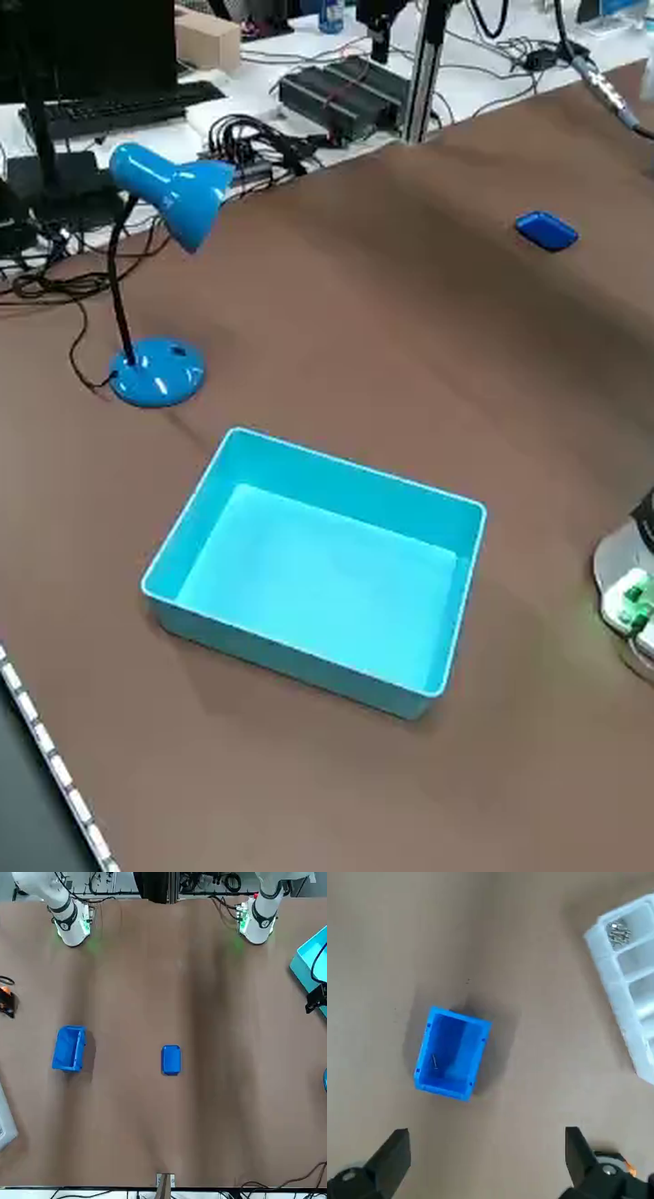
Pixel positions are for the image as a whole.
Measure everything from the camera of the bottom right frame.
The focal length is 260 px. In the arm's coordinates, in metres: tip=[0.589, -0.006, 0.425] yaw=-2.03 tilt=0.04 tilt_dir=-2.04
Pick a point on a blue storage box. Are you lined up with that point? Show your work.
Blue storage box: at (451, 1054)
Where the gripper would land: (493, 1039)
Offset right in the picture ≈ -0.091 m
Offset up in the picture ≈ -0.032 m
Picture right, in the arm's axes = (cos(yaw), sin(yaw)) = (cos(-2.03), sin(-2.03)) = (-0.443, -0.896)
Picture up, in the arm's axes = (-sin(yaw), cos(yaw)) = (0.896, -0.443)
Move = offset right × picture right + offset up × picture up = -0.091 × (-0.443, -0.896) + (-0.032) × (0.896, -0.443) = (0.012, 0.096) m
Target = tip + move = (0.589, -0.006) + (0.012, 0.096) = (0.601, 0.090) m
Distance to move = √(0.012² + 0.096²) = 0.097 m
Lined up (within 0.02 m)? 0.097 ≥ 0.02, so no
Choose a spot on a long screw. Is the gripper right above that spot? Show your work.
Long screw: at (434, 1061)
Where the gripper would land: (493, 1039)
Offset right in the picture ≈ -0.126 m
Offset up in the picture ≈ -0.043 m
Picture right, in the arm's axes = (cos(yaw), sin(yaw)) = (cos(-2.03), sin(-2.03)) = (-0.443, -0.896)
Picture up, in the arm's axes = (-sin(yaw), cos(yaw)) = (0.896, -0.443)
Move = offset right × picture right + offset up × picture up = -0.126 × (-0.443, -0.896) + (-0.043) × (0.896, -0.443) = (0.017, 0.132) m
Target = tip + move = (0.589, -0.006) + (0.017, 0.132) = (0.606, 0.126) m
Distance to move = √(0.017² + 0.132²) = 0.133 m
Lined up (within 0.02 m)? 0.133 ≥ 0.02, so no
